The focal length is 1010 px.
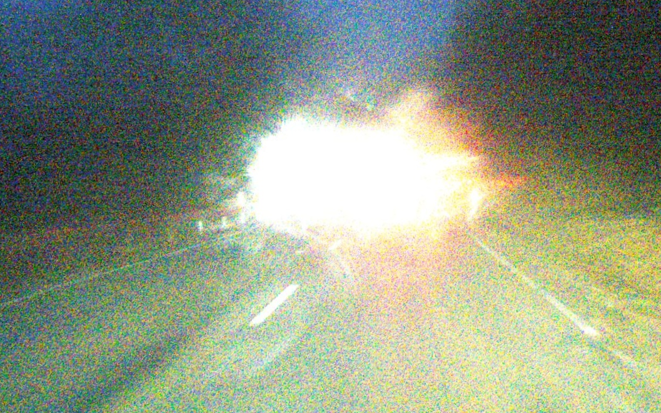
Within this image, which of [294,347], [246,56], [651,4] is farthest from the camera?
[246,56]

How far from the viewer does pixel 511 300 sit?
13.2m

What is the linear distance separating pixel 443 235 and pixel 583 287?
2110cm

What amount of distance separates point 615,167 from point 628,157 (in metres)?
0.60

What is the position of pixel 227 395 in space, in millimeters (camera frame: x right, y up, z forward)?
(-731, -1288, 7377)

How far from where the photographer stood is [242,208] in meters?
39.2

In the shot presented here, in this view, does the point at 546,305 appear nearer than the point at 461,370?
No

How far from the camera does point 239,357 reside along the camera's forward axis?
9043 mm

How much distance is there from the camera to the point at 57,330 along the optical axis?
36.2 feet

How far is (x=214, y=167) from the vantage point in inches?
1833

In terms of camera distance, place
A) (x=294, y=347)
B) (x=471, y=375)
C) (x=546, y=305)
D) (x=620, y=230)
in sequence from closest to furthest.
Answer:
(x=471, y=375) → (x=294, y=347) → (x=546, y=305) → (x=620, y=230)

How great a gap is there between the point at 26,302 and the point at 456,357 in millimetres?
7252

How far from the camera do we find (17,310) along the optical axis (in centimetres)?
1304

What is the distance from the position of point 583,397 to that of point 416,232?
27.3 m

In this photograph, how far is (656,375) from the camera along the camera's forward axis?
798cm

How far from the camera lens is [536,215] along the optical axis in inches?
1252

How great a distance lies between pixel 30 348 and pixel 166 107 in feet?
119

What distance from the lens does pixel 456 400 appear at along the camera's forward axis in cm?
714

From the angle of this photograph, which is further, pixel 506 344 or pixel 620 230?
pixel 620 230

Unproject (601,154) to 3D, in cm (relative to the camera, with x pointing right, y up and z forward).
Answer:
(926, 169, 3388)

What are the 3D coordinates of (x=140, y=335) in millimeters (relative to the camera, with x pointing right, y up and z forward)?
(-1942, -1265, 10699)

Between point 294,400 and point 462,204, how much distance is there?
27.5m

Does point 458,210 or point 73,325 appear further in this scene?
point 458,210
